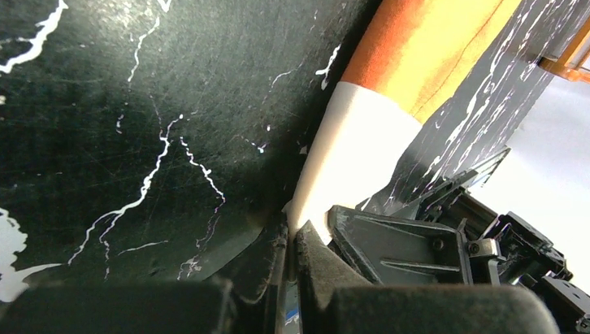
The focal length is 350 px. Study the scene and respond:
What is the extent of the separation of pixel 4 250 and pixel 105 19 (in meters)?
0.06

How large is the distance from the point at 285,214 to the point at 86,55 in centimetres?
9.0

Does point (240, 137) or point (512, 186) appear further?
point (512, 186)

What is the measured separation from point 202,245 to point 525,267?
1.286ft

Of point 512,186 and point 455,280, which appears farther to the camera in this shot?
point 512,186

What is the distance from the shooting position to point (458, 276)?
0.19 meters

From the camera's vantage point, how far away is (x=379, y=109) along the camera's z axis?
13.0cm

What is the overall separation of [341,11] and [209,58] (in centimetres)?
4.8

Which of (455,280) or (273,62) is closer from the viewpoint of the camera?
(273,62)

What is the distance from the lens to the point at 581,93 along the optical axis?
57.2cm

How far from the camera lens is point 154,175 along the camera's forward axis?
0.09 m

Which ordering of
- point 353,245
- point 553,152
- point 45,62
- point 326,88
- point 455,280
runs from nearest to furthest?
point 45,62, point 326,88, point 353,245, point 455,280, point 553,152

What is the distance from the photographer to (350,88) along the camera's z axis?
0.12 m

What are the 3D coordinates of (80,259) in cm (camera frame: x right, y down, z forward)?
(-5.7, 2.5, 9.3)

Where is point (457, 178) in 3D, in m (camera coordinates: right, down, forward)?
(0.217, 0.015, 0.465)

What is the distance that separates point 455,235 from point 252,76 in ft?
0.52

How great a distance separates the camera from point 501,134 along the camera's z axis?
513mm

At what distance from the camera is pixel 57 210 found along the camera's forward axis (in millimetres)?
80

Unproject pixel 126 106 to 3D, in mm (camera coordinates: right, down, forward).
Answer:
(-37, -13, 77)

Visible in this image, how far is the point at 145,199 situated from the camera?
97mm

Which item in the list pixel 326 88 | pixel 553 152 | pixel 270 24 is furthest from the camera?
pixel 553 152

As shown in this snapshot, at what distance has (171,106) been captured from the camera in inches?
3.38

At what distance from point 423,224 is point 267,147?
114 millimetres
